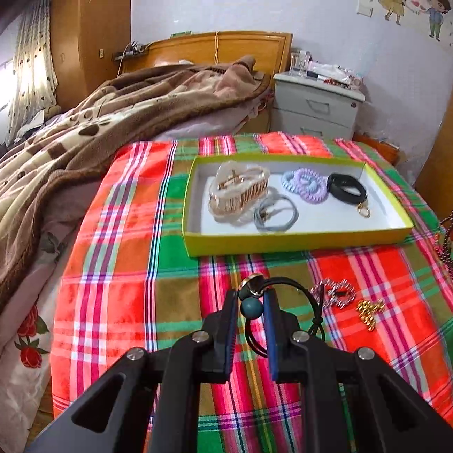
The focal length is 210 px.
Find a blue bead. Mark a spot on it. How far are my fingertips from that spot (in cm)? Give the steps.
Where the fingertips would meet: pixel (249, 295), depth ≈ 13.1 cm
Blue bead: pixel (251, 308), depth ≈ 11.1 cm
Forward = object depth - fingertip depth = 11.1 - 13.1 = -2.0 cm
Right of the fingertips ≈ 0.1 cm
Down from the fingertips ≈ 0.2 cm
Distance = √(forward² + right² + down²) = √((-2.0)² + 0.1² + 0.2²) = 2.0 cm
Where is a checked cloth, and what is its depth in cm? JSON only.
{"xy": [120, 265], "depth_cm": 19.6}
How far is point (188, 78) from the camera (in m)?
0.818
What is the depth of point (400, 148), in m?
1.052
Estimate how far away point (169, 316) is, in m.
0.169
